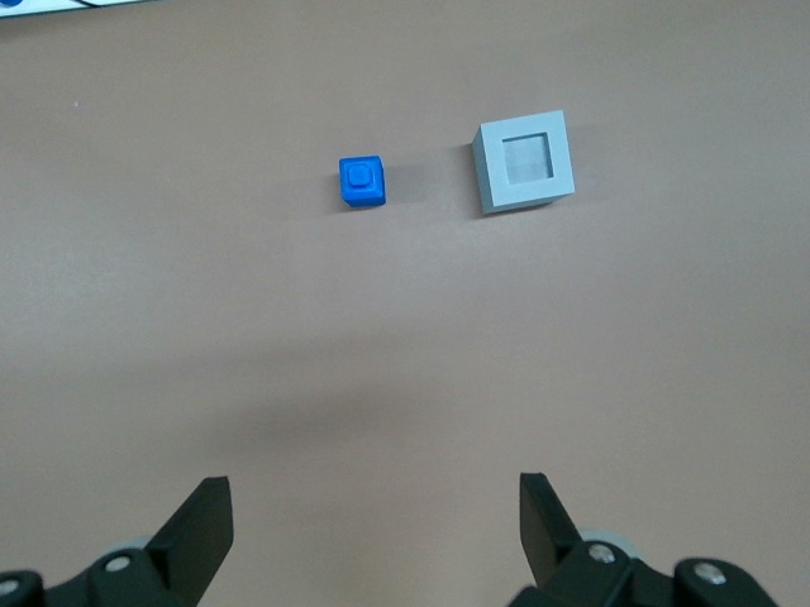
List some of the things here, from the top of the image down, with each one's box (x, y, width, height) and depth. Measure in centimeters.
1. light blue box: [472, 110, 103, 104]; 53.7 cm
2. small blue cube: [339, 156, 47, 51]; 53.2 cm

